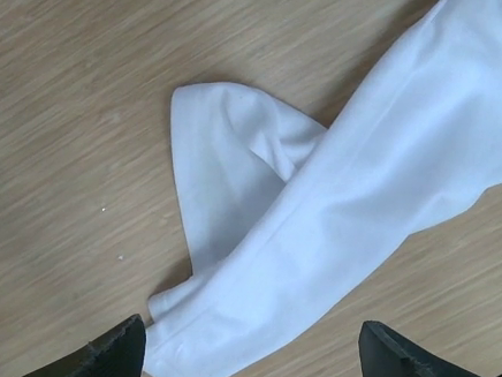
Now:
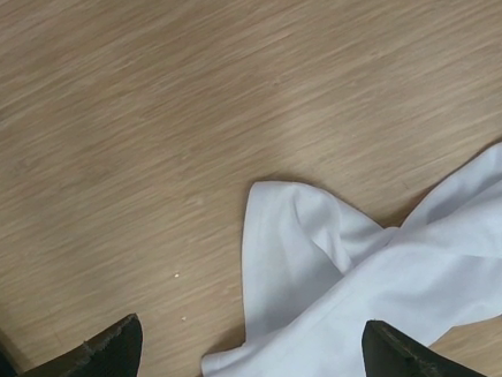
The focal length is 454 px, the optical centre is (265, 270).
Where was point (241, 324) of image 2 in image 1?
[185, 256]
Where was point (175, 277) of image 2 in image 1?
[102, 211]
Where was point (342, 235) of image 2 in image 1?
[282, 140]
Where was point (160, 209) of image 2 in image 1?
[71, 131]
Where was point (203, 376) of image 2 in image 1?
[152, 320]
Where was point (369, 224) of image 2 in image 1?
[310, 125]
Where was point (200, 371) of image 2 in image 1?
[149, 315]
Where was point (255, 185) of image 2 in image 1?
[176, 91]
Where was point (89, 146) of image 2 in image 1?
out of view
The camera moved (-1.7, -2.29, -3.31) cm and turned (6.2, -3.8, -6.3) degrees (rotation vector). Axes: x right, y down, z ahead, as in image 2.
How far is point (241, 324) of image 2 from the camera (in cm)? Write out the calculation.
Same point in image 1: (185, 256)
Lens distortion: small
Corrected for the turn = (185, 256) rotated by (-6.2, 3.8, 6.3) degrees = (215, 298)
Parallax in x = 215 - 241 = -26 px
Pixels from centre = 215 - 265 = -50 px
Depth = (focal length * move right - pixels from centre * move ahead) / parallax = (454 * (-1.7) - (-50) * (-3.31)) / (-26) = (-771.8 - 165.5) / (-26) = -937.3 / (-26) = 36.0 cm
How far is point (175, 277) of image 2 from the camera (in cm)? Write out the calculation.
Same point in image 1: (102, 211)
Lens distortion: small
Corrected for the turn = (102, 211) rotated by (-6.2, 3.8, 6.3) degrees = (141, 246)
Parallax in x = 141 - 175 = -34 px
Pixels from centre = 141 - 265 = -124 px
Depth = (focal length * move right - pixels from centre * move ahead) / parallax = (454 * (-1.7) - (-124) * (-3.31)) / (-34) = (-771.8 - 410.44) / (-34) = -1182.24 / (-34) = 34.8 cm
